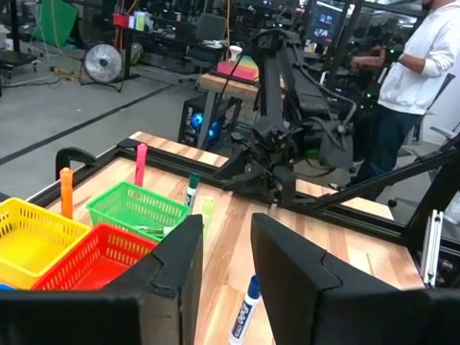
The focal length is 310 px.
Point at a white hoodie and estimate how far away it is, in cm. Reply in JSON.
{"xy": [408, 90], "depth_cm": 179.1}
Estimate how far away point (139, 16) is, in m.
3.73
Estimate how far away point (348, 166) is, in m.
0.51
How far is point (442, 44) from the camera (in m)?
1.62
